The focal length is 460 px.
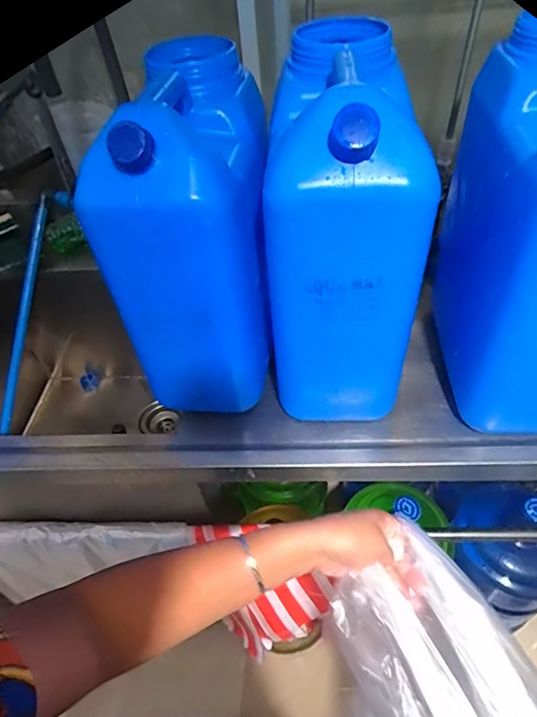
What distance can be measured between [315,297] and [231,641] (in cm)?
128.1

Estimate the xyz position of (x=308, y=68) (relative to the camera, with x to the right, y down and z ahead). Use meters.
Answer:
(0.045, -0.326, 0.514)

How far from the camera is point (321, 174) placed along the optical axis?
0.402m

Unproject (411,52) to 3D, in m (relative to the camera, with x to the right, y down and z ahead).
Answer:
(0.325, -0.696, 1.035)

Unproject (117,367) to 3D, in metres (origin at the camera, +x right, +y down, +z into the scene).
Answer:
(-0.507, 0.029, 1.533)

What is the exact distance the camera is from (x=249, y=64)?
0.876 m

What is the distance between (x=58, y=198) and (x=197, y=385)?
0.789m

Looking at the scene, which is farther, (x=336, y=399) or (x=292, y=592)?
(x=292, y=592)

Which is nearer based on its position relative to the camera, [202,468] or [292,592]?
[202,468]

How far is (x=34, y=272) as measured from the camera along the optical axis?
1.075 metres

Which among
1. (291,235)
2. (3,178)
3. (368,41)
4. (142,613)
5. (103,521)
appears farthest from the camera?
(3,178)

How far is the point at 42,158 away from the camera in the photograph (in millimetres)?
1247

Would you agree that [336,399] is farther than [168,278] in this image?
Yes

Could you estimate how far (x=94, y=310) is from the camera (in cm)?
128.9

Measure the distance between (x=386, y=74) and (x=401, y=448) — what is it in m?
0.459

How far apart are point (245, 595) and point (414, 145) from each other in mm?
419

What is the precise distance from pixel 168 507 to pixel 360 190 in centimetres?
71.7

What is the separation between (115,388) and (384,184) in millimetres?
1125

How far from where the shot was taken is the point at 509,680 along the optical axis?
39.2 cm

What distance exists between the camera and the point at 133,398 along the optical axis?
1.379 meters

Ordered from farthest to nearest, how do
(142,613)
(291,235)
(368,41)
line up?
(368,41)
(291,235)
(142,613)

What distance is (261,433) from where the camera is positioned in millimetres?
680

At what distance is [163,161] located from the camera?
431 mm
